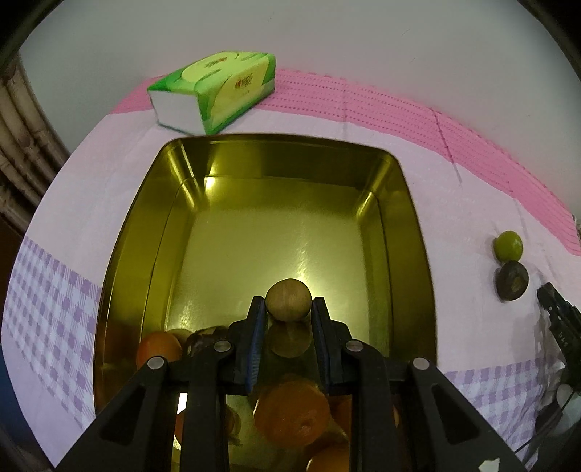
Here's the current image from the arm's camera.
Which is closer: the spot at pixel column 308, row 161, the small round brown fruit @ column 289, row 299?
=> small round brown fruit @ column 289, row 299
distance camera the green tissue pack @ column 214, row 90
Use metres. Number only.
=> 0.166
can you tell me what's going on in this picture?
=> a black two-finger gripper holds a small round brown object over a shiny gold container with orange and dark round things in it, on a cloth-covered table with a green box and a few other small items around.
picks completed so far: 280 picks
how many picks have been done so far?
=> 280 picks have been completed so far.
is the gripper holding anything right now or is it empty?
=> it's holding a small round brown object between its fingers.
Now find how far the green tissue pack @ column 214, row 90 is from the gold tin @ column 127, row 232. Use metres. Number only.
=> 0.153
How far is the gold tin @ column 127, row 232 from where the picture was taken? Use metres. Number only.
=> 0.107
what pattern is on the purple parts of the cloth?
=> purple and white checks
